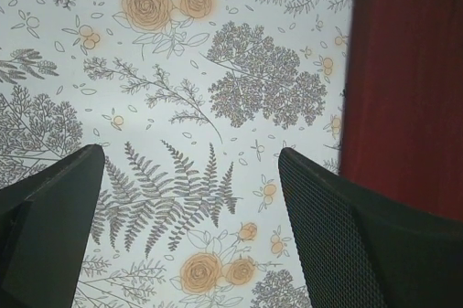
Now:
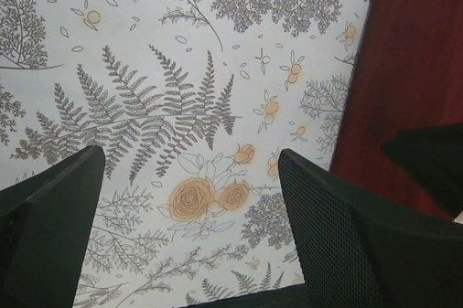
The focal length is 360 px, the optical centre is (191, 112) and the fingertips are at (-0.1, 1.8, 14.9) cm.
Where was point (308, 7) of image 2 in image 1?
[294, 105]
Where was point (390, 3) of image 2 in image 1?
[360, 98]
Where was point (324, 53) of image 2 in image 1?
[313, 141]
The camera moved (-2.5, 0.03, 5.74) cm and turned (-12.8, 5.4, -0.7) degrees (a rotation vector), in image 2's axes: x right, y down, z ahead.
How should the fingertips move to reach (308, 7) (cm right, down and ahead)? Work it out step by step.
Match in image 1: (294, 105)
Lens distortion: small
Corrected for the turn = (294, 105) rotated by (12.8, -5.4, 0.7) degrees = (261, 25)
Parallax in x = 261 − 308 = -47 px
Pixels from centre = 261 − 191 = 70 px
Depth = (focal length × move right − pixels from centre × move ahead) ÷ parallax = (360 × (-2.5) − 70 × 5.74) ÷ (-47) = (-900 − 401.8) ÷ (-47) = -1301.8 ÷ (-47) = 27.7 cm
Right of the camera = (x − centre x) × depth ÷ focal length = (308 − 191) × 27.7 ÷ 360 = 9.0 cm
Down from the camera = (y − centre y) × depth ÷ focal length = (7 − 112) × 27.7 ÷ 360 = -8.1 cm
Offset = (right, down, depth) − fingertips = (9.0, -8.1, 27.7) − (-0.1, 1.8, 14.9) = (9.1, -9.9, 12.8) cm
If I closed now, would that point be between the fingertips? no
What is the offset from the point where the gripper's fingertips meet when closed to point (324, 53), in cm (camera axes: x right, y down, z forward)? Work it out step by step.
Match in image 1: (313, 141)
Lens distortion: small
Corrected for the turn = (313, 141) rotated by (12.8, -5.4, 0.7) degrees = (277, 62)
Parallax in x = 277 − 324 = -47 px
Pixels from centre = 277 − 191 = 86 px
Depth = (focal length × move right − pixels from centre × move ahead) ÷ parallax = (360 × (-2.5) − 86 × 5.74) ÷ (-47) = (-900 − 493.64) ÷ (-47) = -1393.64 ÷ (-47) = 29.7 cm
Right of the camera = (x − centre x) × depth ÷ focal length = (324 − 191) × 29.7 ÷ 360 = 11.0 cm
Down from the camera = (y − centre y) × depth ÷ focal length = (53 − 112) × 29.7 ÷ 360 = -4.9 cm
Offset = (right, down, depth) − fingertips = (11.0, -4.9, 29.7) − (-0.1, 1.8, 14.9) = (11.1, -6.7, 14.8) cm
If I closed now, would that point be between the fingertips? no
